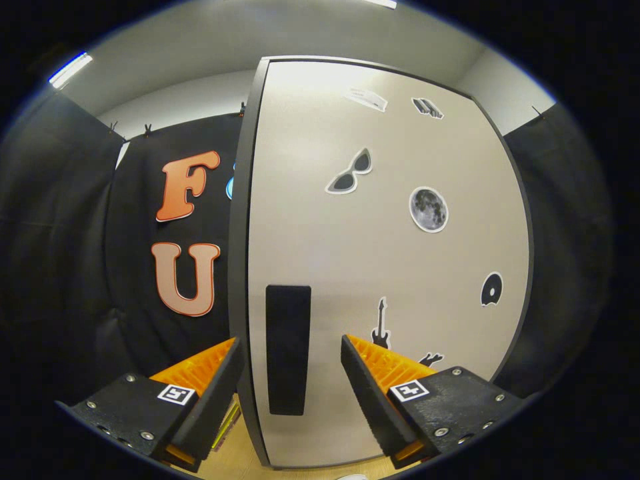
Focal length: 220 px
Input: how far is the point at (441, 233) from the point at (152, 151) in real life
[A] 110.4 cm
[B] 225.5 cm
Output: [A] 110.4 cm
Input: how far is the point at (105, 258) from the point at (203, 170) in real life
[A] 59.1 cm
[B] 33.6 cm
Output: [A] 59.1 cm
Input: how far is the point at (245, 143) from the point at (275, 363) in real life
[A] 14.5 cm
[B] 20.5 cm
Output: [B] 20.5 cm
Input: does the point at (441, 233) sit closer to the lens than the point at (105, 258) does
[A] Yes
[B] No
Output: [A] Yes
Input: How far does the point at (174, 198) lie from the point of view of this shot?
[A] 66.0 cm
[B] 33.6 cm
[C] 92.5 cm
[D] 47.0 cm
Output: [A] 66.0 cm
